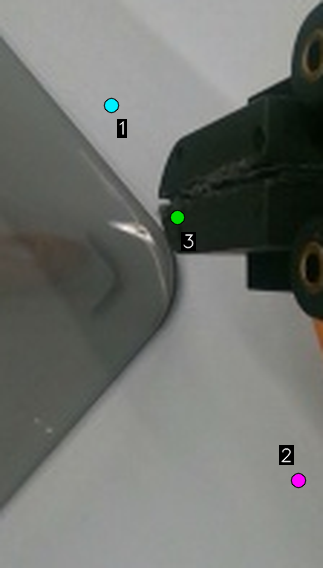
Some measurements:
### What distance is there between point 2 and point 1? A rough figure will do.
13 centimeters

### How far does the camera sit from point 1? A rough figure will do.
20 centimeters

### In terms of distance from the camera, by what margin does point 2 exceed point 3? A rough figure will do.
6 centimeters

